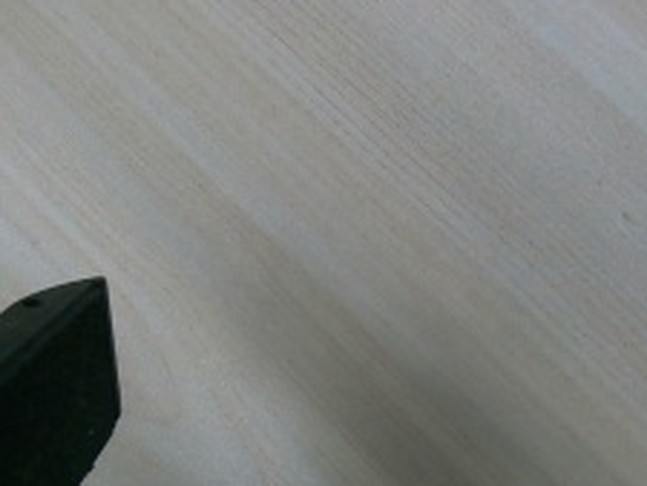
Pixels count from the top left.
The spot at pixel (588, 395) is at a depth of 6 inches.
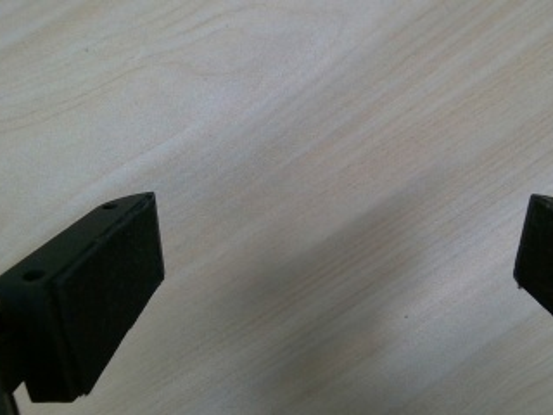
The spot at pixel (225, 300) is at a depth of 5 inches.
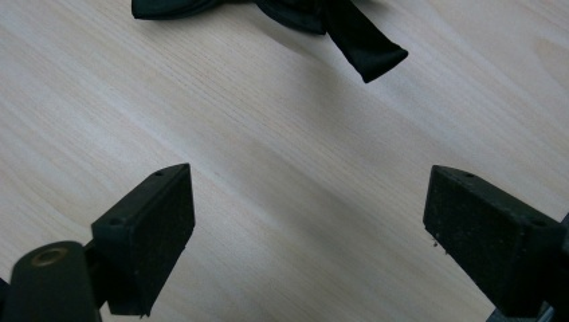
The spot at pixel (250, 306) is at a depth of 6 inches.
